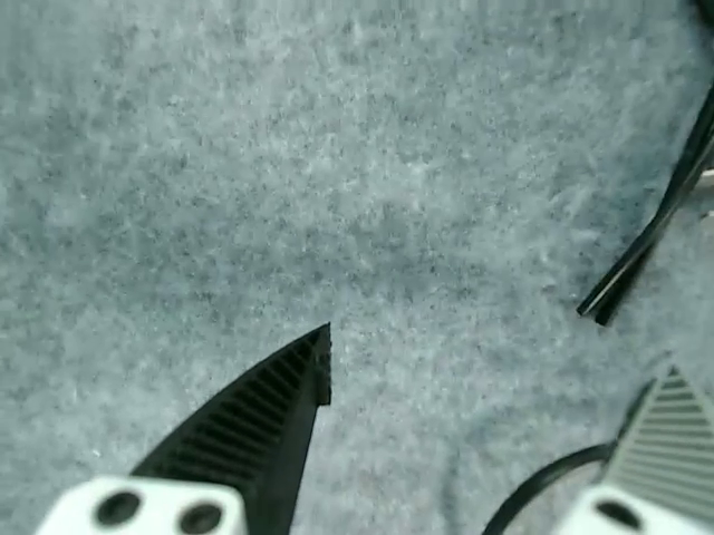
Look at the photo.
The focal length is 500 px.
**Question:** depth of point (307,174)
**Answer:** 147 millimetres.

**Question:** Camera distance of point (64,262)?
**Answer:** 157 millimetres.

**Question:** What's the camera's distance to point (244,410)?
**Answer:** 97 millimetres.

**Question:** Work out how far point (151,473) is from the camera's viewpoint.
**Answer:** 79 millimetres.

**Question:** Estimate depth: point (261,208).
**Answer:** 150 millimetres.

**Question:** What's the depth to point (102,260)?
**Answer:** 156 millimetres.

